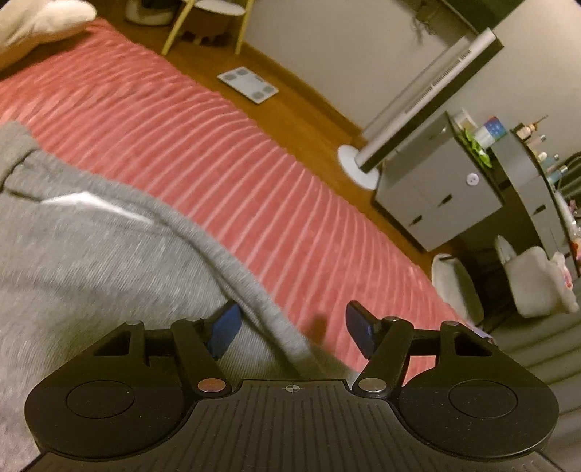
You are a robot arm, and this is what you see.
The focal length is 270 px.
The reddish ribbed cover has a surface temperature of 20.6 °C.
(1) So how far away from us is the bedspread at [225, 153] in this picture? Tell me briefly.
Solution: The bedspread at [225, 153] sits about 205 mm away.
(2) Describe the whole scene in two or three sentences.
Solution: A black two-fingered gripper is at a heap of grey cloth lying on a reddish, ribbed cover. Beyond the cover are a wooden floor, a white post with a round base and a grey cabinet with small items on top. The view is tilted, so the room appears at an angle.
(3) how far between the surface at [115, 117] and the surface at [90, 321]
Tell me briefly.
Solution: roughly 156 mm
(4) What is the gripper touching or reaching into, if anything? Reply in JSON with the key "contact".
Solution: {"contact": "grey fabric"}
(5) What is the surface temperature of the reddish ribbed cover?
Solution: 20.6 °C
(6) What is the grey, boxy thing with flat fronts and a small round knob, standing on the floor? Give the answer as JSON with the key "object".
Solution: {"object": "cabinet"}
(7) How much extra depth does the surface at [407, 132] have over the surface at [90, 321]? Tell me briefly.
Solution: 959 mm behind.
